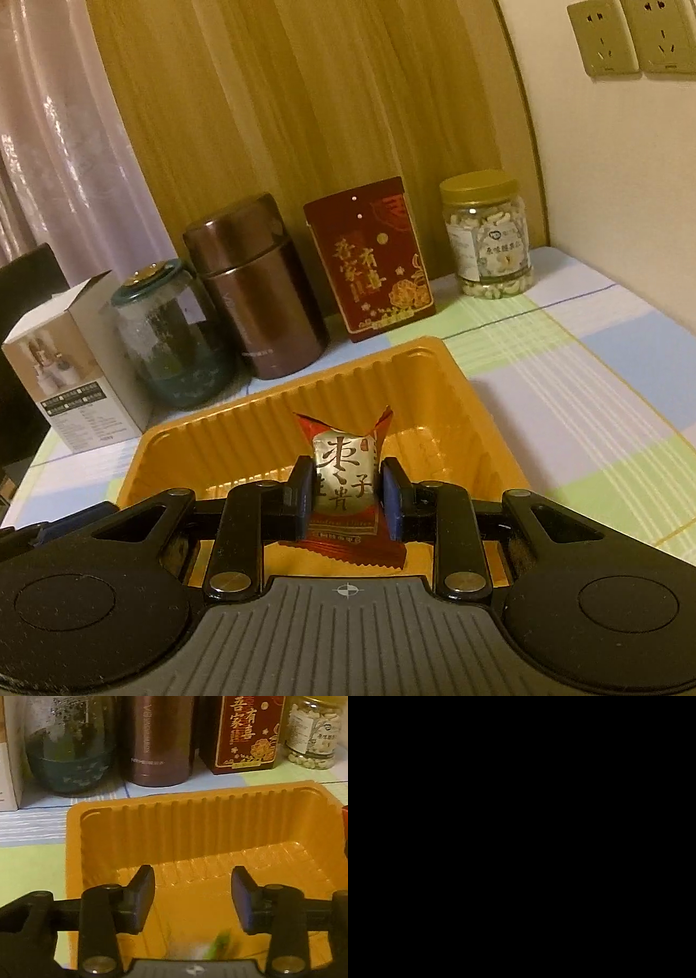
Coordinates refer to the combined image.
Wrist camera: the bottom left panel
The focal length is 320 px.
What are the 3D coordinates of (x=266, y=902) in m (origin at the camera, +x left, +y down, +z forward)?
(-0.029, 0.022, 0.100)

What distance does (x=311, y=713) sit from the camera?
0.455 meters

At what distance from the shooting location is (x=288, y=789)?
323mm

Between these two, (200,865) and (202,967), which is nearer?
(202,967)

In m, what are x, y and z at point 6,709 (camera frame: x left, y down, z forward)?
(0.184, -0.131, 0.294)

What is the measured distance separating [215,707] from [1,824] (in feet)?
1.047

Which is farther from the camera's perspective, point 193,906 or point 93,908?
point 193,906

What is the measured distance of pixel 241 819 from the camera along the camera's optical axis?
32.3cm

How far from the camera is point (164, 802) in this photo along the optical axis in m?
0.296

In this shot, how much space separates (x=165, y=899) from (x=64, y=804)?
19.0 cm

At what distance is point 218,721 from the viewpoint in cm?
41.6

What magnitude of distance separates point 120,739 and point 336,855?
0.999 feet

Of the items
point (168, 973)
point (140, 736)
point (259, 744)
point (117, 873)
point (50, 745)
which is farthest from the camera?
point (259, 744)

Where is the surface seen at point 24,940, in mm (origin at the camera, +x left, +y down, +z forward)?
(36, 26, 69)

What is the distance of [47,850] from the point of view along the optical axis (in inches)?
12.74

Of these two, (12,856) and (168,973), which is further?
(12,856)

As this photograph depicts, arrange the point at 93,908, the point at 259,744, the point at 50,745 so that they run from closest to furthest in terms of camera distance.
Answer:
the point at 93,908, the point at 50,745, the point at 259,744

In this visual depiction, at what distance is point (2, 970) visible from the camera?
0.057 metres

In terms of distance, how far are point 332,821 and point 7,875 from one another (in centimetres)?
33.2

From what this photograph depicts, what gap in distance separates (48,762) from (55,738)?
0.110 feet

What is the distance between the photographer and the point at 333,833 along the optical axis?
0.992 feet

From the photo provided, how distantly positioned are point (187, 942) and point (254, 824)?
146mm

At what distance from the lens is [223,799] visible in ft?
1.011
